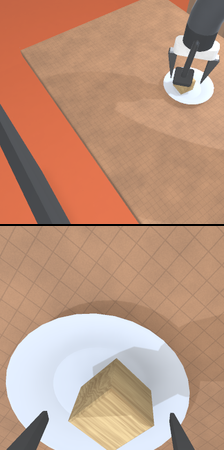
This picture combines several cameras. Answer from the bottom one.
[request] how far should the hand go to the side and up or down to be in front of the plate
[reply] 0.030 m left and 0.017 m up.
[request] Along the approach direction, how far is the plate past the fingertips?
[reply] ~0.046 m.
